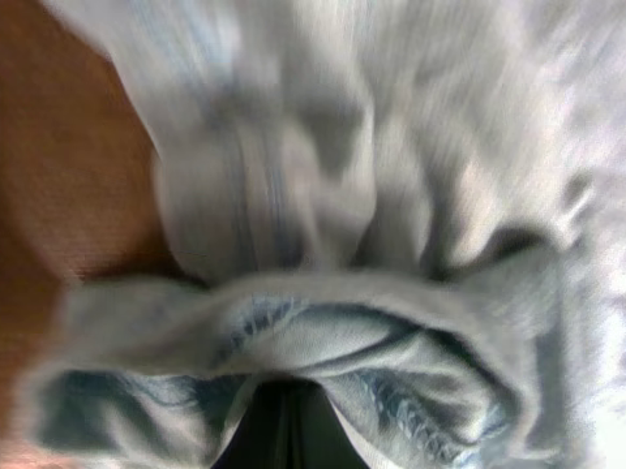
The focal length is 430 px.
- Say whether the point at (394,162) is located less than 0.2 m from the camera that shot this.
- yes
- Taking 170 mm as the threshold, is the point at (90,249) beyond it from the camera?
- no
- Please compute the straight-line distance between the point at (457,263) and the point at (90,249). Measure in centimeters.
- 9.0 cm
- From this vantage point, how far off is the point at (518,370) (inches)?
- 4.3 in
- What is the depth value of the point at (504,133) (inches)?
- 4.0 in
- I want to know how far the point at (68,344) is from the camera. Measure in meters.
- 0.101 m
